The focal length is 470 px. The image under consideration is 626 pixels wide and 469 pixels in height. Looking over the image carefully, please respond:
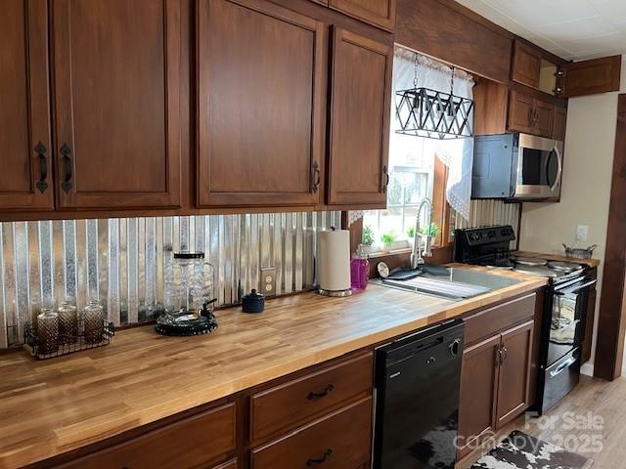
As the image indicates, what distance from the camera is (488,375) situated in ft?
8.30

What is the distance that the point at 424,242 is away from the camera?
9.89 ft

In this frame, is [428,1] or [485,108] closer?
[428,1]

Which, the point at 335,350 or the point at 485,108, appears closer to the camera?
the point at 335,350

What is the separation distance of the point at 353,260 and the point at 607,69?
257 centimetres

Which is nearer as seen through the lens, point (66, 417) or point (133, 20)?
point (66, 417)

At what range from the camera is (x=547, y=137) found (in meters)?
3.55

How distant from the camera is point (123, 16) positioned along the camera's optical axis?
1.31 meters

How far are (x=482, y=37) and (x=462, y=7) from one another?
0.30 metres

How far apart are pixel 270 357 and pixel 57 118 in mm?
886

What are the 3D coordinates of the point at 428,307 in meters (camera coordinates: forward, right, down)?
(2.11, 0.52, 0.32)

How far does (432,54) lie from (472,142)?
3.16ft

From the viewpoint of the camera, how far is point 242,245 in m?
2.04

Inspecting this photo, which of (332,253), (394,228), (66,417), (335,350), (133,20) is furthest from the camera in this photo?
(394,228)

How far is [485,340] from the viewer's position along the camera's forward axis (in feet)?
7.99

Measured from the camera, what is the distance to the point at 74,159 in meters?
1.24

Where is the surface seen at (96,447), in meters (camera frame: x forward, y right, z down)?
(1.06, -0.48, 0.47)

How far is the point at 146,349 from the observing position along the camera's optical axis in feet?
4.94

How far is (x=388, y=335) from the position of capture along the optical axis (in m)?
1.79

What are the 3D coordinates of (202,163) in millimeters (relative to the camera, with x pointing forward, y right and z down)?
(1525, -354, -228)

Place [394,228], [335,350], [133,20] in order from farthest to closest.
[394,228]
[335,350]
[133,20]

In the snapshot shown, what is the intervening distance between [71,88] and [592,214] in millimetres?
3726

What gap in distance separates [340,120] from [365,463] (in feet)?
4.47
